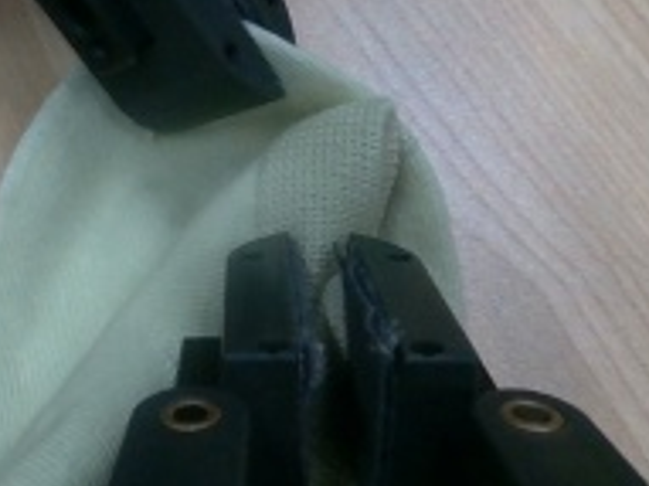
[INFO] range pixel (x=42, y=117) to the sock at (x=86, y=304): 3 centimeters
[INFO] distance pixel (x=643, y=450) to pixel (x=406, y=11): 9 centimeters
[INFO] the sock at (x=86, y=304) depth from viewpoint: 10 centimeters
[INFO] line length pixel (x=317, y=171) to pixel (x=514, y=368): 5 centimeters
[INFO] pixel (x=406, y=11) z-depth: 14 centimeters
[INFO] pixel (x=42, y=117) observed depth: 11 centimeters
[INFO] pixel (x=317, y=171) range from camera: 9 centimeters
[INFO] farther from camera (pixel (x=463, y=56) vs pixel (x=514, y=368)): pixel (x=463, y=56)
